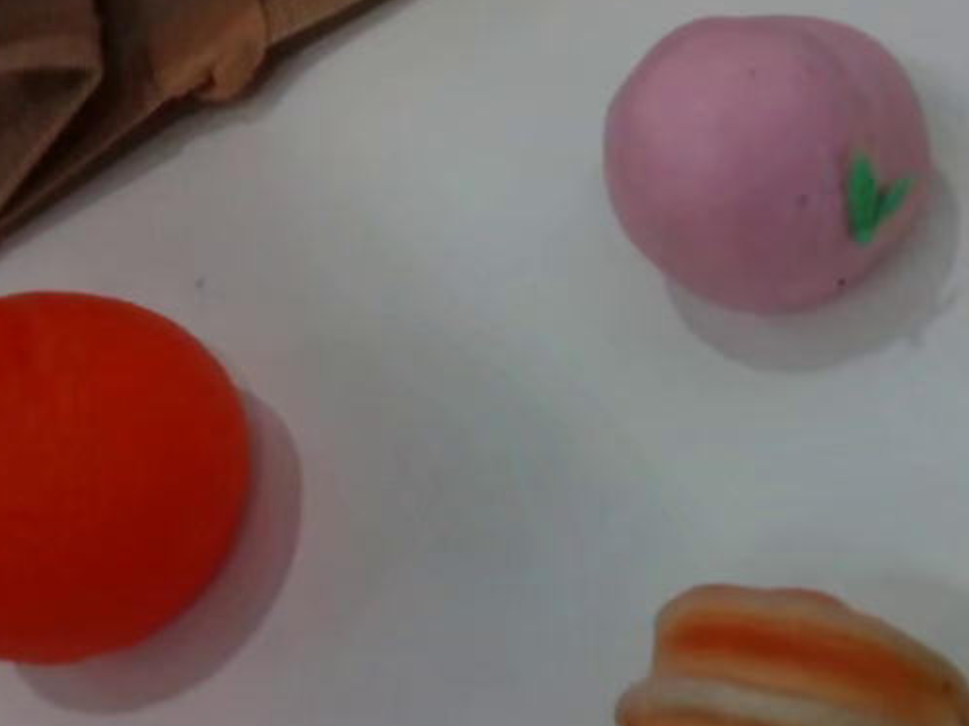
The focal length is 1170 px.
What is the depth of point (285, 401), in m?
0.287
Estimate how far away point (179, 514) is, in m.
0.244
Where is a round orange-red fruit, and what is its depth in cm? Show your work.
Location: (51, 473)
Opposite edges: (68, 292), (68, 662)
Apparent size = 662 - 292 = 370 px
Physical size ≈ 7.7 cm
Distance = focal length · physical size / apparent size = 1170 · 7.7 / 370 = 24.3 cm
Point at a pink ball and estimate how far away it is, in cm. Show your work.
Location: (759, 152)
Opposite edges: (604, 164), (931, 164)
Apparent size = 931 - 604 = 327 px
Physical size ≈ 6.1 cm
Distance = focal length · physical size / apparent size = 1170 · 6.1 / 327 = 21.8 cm
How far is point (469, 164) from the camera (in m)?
0.288
